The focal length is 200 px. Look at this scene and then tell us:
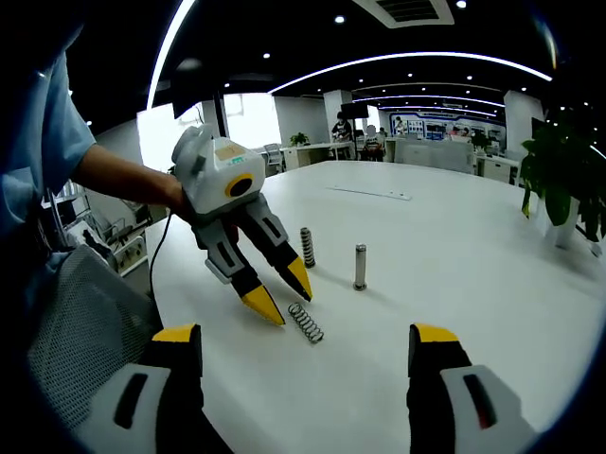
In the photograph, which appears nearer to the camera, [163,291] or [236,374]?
[236,374]

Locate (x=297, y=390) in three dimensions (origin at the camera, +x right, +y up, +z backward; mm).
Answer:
(-8, -130, -129)

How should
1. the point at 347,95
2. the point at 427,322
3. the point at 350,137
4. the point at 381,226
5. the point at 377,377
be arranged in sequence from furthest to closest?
the point at 347,95, the point at 350,137, the point at 381,226, the point at 427,322, the point at 377,377

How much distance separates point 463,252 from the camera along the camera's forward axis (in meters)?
0.251

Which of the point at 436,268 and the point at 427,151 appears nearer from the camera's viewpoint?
the point at 436,268

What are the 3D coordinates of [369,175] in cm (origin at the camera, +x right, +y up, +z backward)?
(26.3, 24.6, -78.0)

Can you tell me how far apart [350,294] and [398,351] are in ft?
0.304

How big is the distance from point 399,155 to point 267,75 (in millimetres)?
4363

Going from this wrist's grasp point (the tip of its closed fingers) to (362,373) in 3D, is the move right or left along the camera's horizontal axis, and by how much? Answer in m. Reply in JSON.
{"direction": "right", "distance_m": 0.043}

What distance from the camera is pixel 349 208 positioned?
18.62 inches

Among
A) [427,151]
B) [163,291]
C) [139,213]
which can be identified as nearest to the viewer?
[163,291]

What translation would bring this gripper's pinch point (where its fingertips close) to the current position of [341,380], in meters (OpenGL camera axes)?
(0.025, -0.061, -0.008)

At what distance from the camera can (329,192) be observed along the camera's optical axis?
61.4 centimetres

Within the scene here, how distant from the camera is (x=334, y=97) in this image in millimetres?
4899

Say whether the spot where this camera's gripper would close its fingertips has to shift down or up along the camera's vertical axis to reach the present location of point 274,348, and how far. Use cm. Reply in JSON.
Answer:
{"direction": "down", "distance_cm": 5.1}

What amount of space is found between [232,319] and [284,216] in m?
0.309

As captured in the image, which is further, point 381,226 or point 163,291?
point 381,226

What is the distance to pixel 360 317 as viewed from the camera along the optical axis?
194mm

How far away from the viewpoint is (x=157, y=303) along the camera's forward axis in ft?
0.779

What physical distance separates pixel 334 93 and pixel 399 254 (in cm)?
625.2

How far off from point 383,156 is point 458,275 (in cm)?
475.7

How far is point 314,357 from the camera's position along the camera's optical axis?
0.158m

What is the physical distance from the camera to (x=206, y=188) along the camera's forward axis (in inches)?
5.57

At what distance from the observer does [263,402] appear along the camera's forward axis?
0.119 metres

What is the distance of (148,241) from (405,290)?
66.5cm

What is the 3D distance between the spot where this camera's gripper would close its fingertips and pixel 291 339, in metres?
0.073

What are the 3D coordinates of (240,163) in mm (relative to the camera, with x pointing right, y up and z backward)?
(-53, 57, -146)
